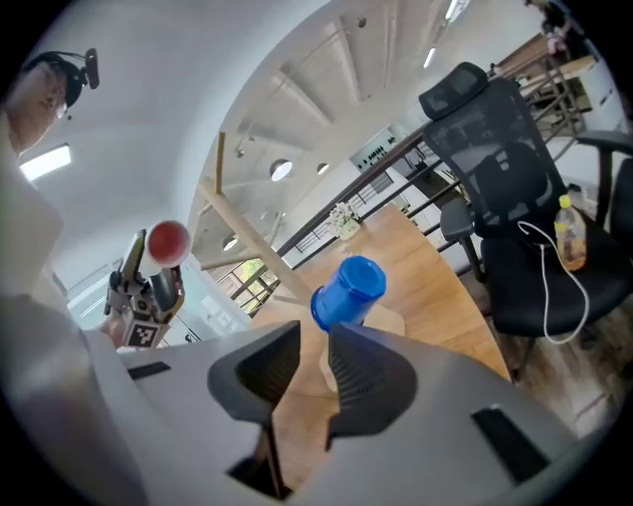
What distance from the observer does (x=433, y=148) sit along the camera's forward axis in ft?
1.622

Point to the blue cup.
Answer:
(349, 290)

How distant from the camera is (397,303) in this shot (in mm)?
242

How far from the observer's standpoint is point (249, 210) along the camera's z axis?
5.932 m

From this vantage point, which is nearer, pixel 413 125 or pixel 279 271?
pixel 279 271

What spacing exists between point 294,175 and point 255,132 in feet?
9.767

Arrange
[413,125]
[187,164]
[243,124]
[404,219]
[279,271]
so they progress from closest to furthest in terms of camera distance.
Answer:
[279,271], [404,219], [187,164], [243,124], [413,125]

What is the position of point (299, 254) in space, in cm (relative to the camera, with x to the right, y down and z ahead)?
(-81.2, 7.5, 734.4)

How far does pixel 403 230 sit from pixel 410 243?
95 millimetres

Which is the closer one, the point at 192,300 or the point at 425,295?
the point at 425,295

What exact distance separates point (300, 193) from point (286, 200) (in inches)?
27.62

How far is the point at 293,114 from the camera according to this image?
3331mm

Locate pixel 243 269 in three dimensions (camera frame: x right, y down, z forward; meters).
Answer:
(-3.060, 0.708, 5.984)

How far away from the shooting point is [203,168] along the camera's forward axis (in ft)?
3.940

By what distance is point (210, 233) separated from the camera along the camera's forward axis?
4.609 m

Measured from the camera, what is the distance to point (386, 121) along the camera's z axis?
4.535 metres

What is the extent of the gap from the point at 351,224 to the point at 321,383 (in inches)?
27.85

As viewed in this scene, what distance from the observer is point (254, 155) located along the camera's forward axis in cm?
370.7
